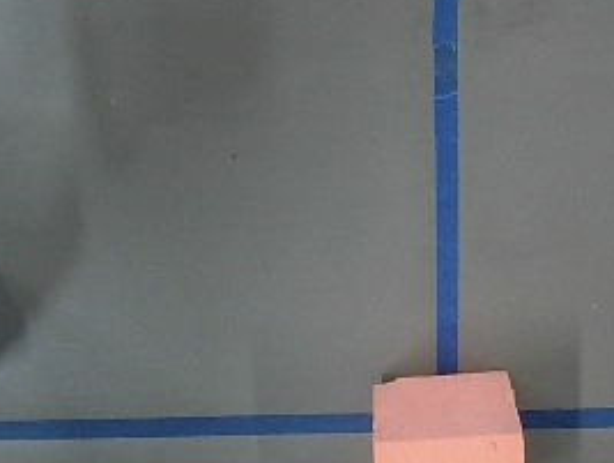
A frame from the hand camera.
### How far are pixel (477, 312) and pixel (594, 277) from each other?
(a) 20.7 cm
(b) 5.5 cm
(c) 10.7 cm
b

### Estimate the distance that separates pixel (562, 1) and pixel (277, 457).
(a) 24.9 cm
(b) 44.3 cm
a

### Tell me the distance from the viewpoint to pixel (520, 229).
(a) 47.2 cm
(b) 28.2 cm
a

